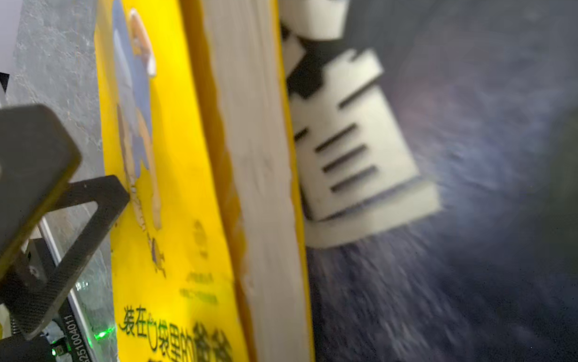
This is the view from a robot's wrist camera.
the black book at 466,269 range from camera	0.090 m
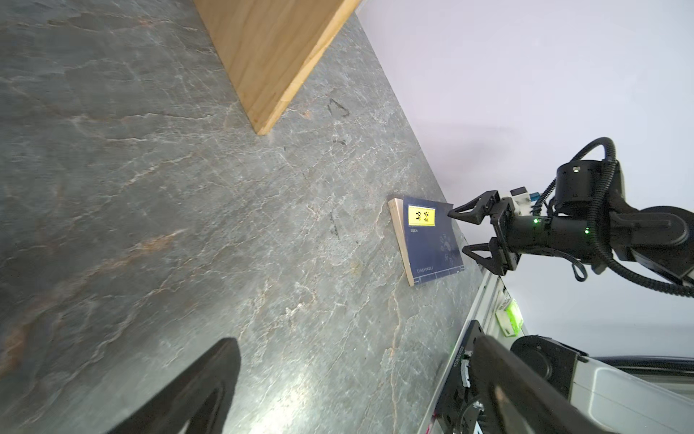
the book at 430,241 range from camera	0.436 m
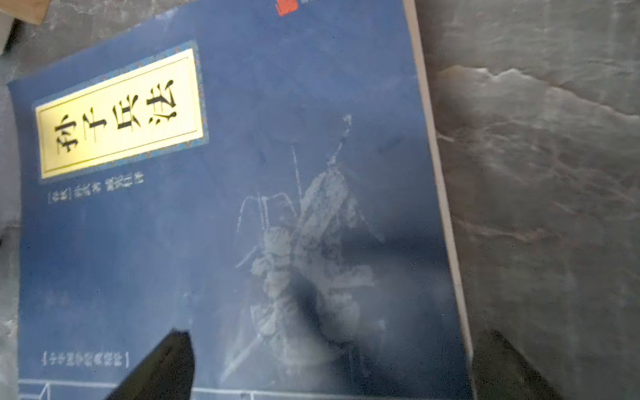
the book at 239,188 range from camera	0.128 m
